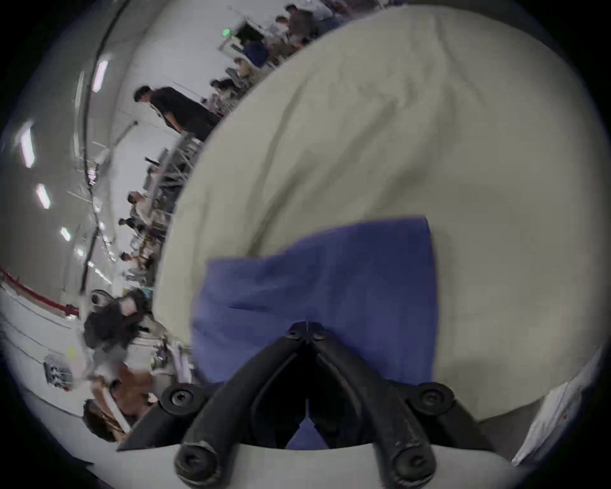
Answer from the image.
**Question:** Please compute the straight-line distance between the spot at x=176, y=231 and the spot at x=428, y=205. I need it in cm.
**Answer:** 92.7 cm

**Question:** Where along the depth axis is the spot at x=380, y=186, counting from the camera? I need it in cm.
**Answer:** 13.8 cm

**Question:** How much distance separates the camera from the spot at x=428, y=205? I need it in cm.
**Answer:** 10.9 cm

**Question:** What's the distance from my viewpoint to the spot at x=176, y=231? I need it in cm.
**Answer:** 71.5 cm

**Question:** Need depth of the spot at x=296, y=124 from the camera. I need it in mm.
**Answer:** 266 mm

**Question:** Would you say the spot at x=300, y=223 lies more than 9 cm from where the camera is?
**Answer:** Yes

